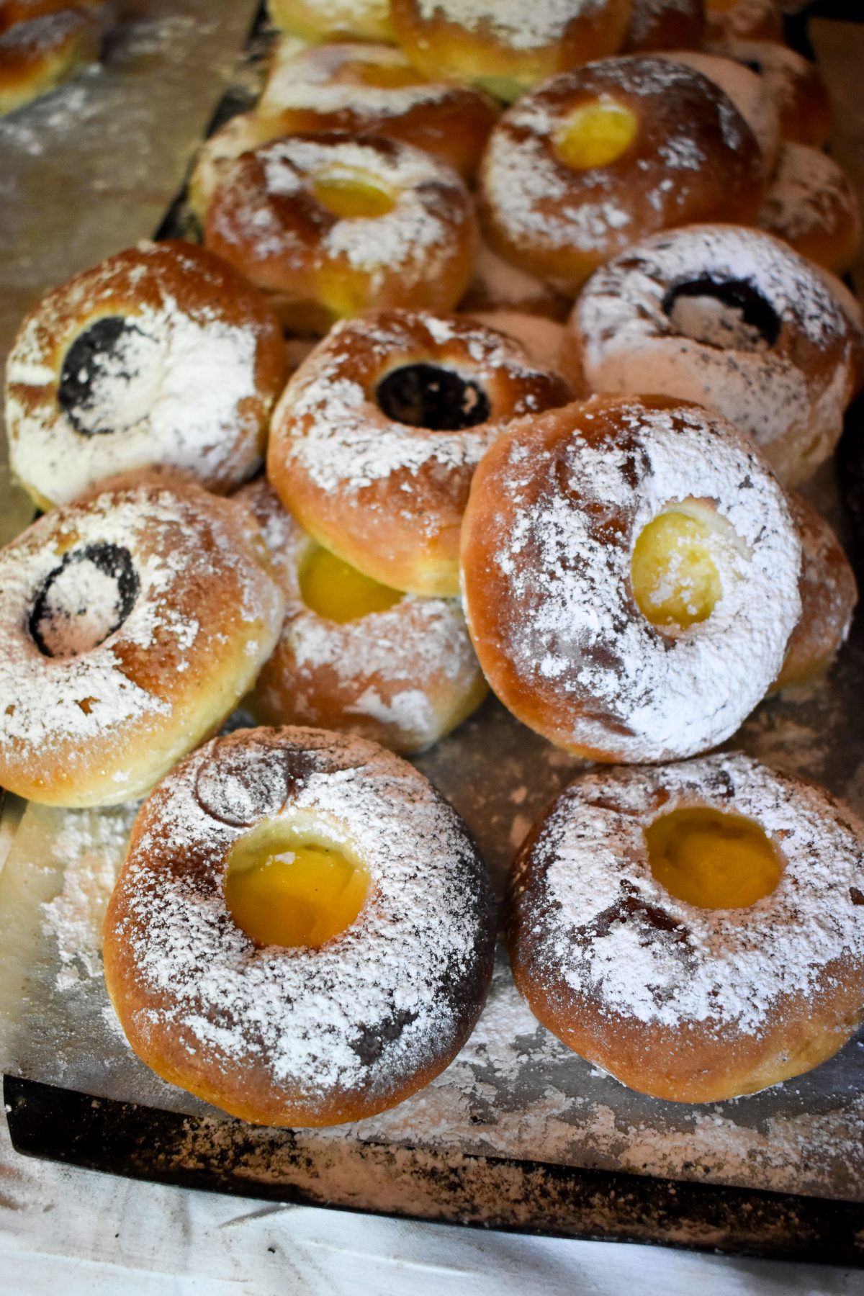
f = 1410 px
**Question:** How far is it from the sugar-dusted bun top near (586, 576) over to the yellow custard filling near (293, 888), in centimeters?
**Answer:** Approximately 12.3 cm

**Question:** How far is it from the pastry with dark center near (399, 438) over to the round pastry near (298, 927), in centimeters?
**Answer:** Approximately 15.6 cm

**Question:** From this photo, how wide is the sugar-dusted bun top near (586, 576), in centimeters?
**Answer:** Approximately 10.7 cm

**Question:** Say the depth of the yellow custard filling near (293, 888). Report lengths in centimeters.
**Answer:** Approximately 40.4 cm

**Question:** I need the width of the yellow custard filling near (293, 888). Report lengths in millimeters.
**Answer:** Approximately 40 mm

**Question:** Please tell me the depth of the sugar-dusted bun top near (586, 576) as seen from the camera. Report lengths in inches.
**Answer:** Approximately 16.0 in

